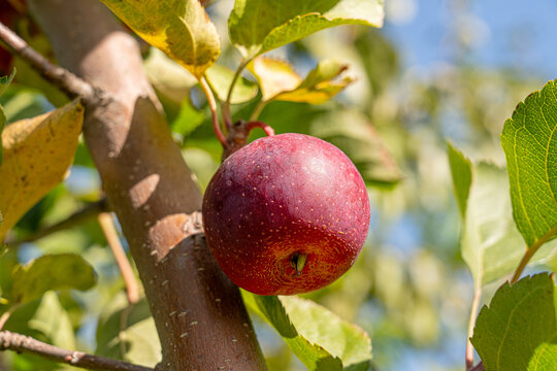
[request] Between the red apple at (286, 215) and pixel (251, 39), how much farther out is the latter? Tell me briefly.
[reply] by 6.4 centimetres
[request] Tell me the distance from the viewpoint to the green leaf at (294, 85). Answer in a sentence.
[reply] Its depth is about 44.3 centimetres.
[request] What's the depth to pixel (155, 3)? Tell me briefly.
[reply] Roughly 35.5 centimetres.
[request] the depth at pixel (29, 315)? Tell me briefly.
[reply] Roughly 46.8 centimetres.
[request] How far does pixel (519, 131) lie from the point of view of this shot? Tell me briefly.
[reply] About 35.8 centimetres.
